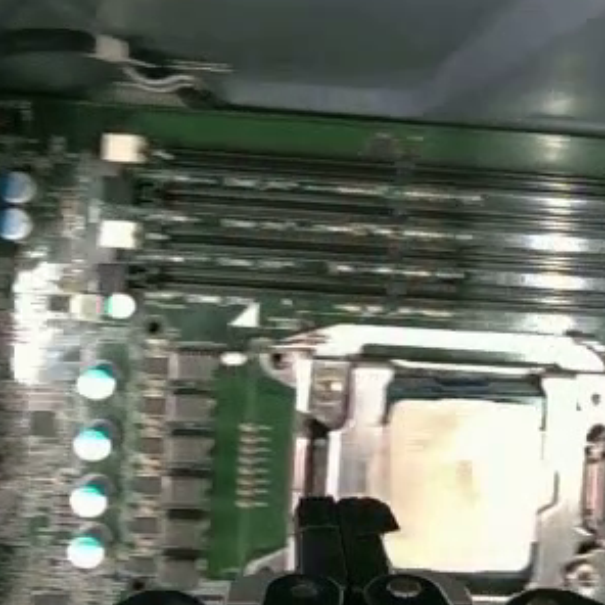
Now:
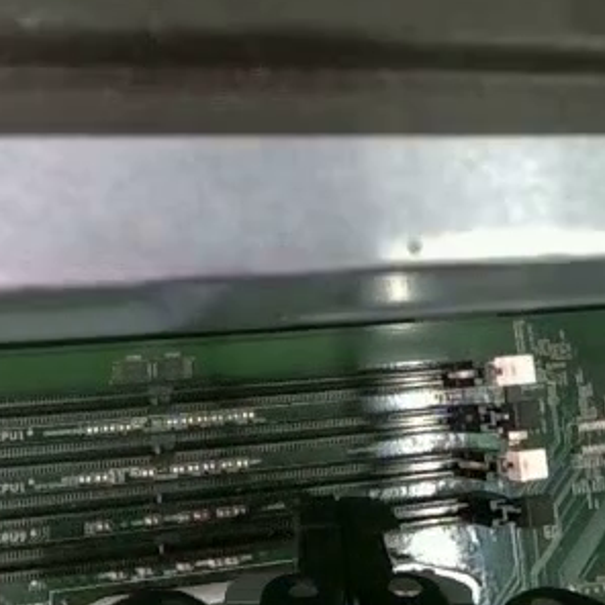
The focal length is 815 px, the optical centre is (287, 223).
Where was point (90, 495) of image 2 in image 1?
[337, 241]
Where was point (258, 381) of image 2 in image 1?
[487, 170]
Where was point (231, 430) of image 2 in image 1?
[458, 208]
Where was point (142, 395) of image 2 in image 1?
[389, 167]
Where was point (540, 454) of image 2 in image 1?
out of view
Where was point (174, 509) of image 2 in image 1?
[404, 264]
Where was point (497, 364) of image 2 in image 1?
out of view
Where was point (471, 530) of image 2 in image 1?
out of view
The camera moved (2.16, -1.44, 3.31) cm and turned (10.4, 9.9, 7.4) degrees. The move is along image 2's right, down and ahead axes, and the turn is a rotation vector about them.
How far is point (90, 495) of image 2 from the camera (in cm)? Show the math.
In image 1: (337, 241)
Lens distortion: small
Without the rotation = (337, 241) rotated by (-10.4, -9.9, -7.4) degrees = (207, 394)
Parallax in x = 207 - 90 = 117 px
Pixels from centre = 207 - 287 = -80 px
Depth = (focal length · move right - pixels from centre · move ahead) / parallax = (815 · 2.16 - (-80) · 3.31) / 117 = (1760.4 - (-264.8)) / 117 = 2025.2 / 117 = 17.3 cm
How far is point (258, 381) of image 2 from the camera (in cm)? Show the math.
In image 1: (487, 170)
Lens distortion: small
Without the rotation = (487, 170) rotated by (-10.4, -9.9, -7.4) degrees = (344, 302)
Parallax in x = 344 - 258 = 86 px
Pixels from centre = 344 - 287 = 57 px
Depth = (focal length · move right - pixels from centre · move ahead) / parallax = (815 · 2.16 - 57 · 3.31) / 86 = (1760.4 - 188.67) / 86 = 1571.73 / 86 = 18.3 cm
